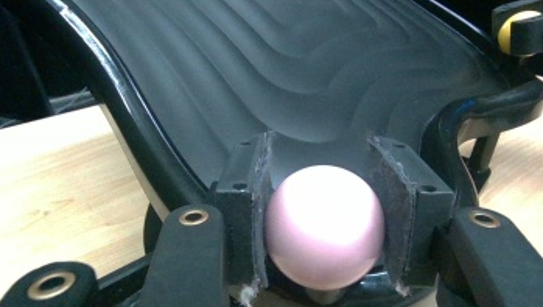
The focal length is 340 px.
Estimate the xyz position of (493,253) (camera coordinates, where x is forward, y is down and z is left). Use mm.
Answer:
(58, 18, -40)

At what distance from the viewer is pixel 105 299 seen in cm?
6.5

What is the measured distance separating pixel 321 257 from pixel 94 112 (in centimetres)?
44.9

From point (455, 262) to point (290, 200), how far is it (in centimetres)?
3.9

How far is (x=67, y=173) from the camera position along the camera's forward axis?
33.7cm

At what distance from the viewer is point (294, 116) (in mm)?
190

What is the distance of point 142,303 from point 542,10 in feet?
1.015

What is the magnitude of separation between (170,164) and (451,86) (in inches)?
8.02

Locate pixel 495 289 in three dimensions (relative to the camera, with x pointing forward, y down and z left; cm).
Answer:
(5.1, 2.1, -3.5)

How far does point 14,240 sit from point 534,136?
0.509 metres

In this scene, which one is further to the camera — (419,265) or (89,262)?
(89,262)

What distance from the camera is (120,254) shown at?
0.250 meters

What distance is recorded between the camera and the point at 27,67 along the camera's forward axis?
1.346 m

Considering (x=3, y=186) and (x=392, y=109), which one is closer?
(x=392, y=109)

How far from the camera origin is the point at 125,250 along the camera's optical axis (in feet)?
0.831

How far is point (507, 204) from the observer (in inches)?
10.82

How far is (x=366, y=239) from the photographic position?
8.1 centimetres

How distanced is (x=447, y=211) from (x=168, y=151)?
0.107 m

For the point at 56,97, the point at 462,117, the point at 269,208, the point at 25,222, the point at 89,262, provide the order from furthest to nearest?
the point at 56,97 > the point at 25,222 > the point at 89,262 > the point at 462,117 > the point at 269,208

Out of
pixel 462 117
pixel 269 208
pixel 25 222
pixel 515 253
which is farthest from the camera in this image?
pixel 25 222

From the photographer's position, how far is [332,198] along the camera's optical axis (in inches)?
3.32

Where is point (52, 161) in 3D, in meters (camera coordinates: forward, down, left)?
(0.357, 0.008, 0.226)

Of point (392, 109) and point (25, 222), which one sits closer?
point (392, 109)
